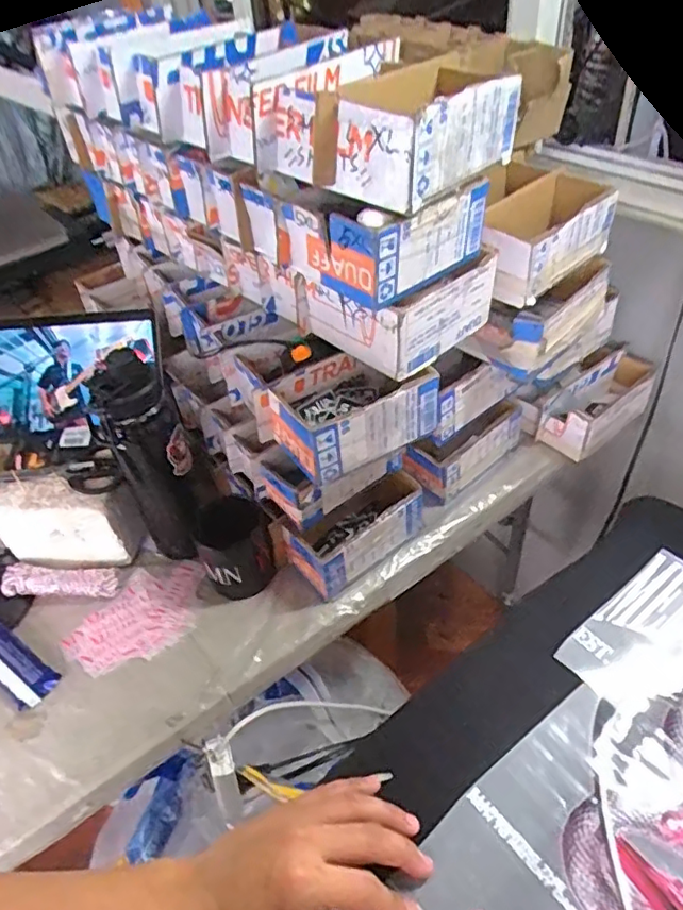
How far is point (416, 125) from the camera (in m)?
0.486
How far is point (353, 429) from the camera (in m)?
0.591
